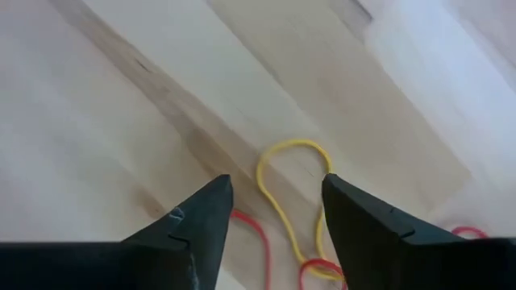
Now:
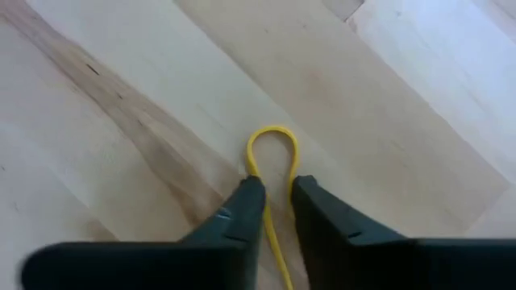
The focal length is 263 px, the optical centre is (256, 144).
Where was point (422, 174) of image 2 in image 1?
[407, 165]
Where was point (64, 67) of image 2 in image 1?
[119, 62]
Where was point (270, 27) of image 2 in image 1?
[293, 38]
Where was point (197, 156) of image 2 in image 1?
[228, 142]
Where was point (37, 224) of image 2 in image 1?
[97, 189]
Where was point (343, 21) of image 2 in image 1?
[354, 35]
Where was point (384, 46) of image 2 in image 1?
[385, 59]
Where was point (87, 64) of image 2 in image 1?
[138, 61]
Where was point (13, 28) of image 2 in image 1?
[77, 27]
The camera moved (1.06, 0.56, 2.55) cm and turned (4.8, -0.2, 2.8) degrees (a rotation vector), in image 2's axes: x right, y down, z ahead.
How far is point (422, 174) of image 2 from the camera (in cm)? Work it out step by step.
Same point in image 1: (407, 165)
Lens distortion: small
Corrected for the turn = (407, 165) rotated by (-4.8, 0.2, -2.8) degrees = (411, 180)
Shift in x = 411 − 422 = -11 px
Pixels from centre = 411 − 256 = 155 px
Depth = (focal length × move right − pixels from centre × move ahead) / shift = (263 × 1.06 − 155 × 2.55) / (-11) = (278.78 − 395.25) / (-11) = -116.47 / (-11) = 10.6 cm
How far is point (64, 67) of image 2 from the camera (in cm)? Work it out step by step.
Same point in image 1: (119, 62)
Lens distortion: small
Corrected for the turn = (119, 62) rotated by (-4.8, 0.2, -2.8) degrees = (120, 92)
Shift in x = 120 − 64 = 56 px
Pixels from centre = 120 − 256 = -136 px
Depth = (focal length × move right − pixels from centre × move ahead) / shift = (263 × 1.06 − (-136) × 2.55) / 56 = (278.78 − (-346.8)) / 56 = 625.58 / 56 = 11.2 cm
